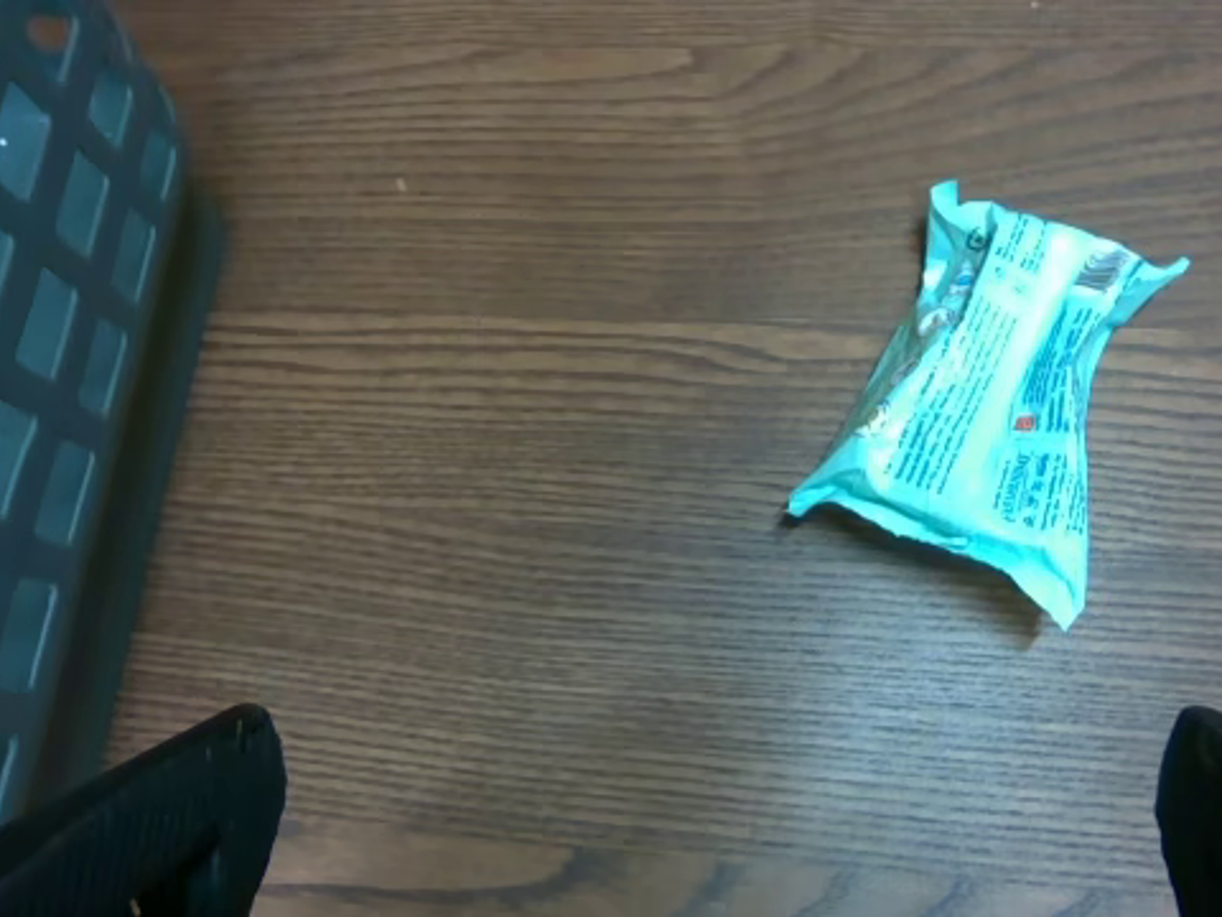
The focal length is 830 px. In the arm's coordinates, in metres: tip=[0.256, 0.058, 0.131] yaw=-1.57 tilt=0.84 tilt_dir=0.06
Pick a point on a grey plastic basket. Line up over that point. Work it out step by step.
Grey plastic basket: at (39, 202)
Going straight down, the gripper lands at: (737, 777)
Offset right in the image ≈ -0.166 m
Offset up in the image ≈ 0.127 m
Image right, in the arm's axes = (cos(yaw), sin(yaw)) = (cos(-1.57), sin(-1.57)) = (0.001, -1.000)
Image up, in the arm's axes = (-sin(yaw), cos(yaw)) = (1.000, 0.001)
Move = offset right × image right + offset up × image up = -0.166 × (0.001, -1.000) + 0.127 × (1.000, 0.001) = (0.127, 0.166) m
Target = tip + move = (0.256, 0.058) + (0.127, 0.166) = (0.383, 0.224) m
Distance to move = √(0.127² + 0.166²) = 0.209 m
Already lined up (within 0.02 m)? 0.209 ≥ 0.02, so no
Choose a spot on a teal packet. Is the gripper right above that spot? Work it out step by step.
Teal packet: at (955, 467)
Going straight down, the gripper lands at: (737, 777)
Offset right in the image ≈ 0.060 m
Offset up in the image ≈ 0.077 m
Image right, in the arm's axes = (cos(yaw), sin(yaw)) = (cos(-1.57), sin(-1.57)) = (0.001, -1.000)
Image up, in the arm's axes = (-sin(yaw), cos(yaw)) = (1.000, 0.001)
Move = offset right × image right + offset up × image up = 0.060 × (0.001, -1.000) + 0.077 × (1.000, 0.001) = (0.077, -0.060) m
Target = tip + move = (0.256, 0.058) + (0.077, -0.060) = (0.333, -0.002) m
Distance to move = √(0.077² + (-0.060)²) = 0.098 m
Lined up (within 0.02 m)? 0.098 ≥ 0.02, so no
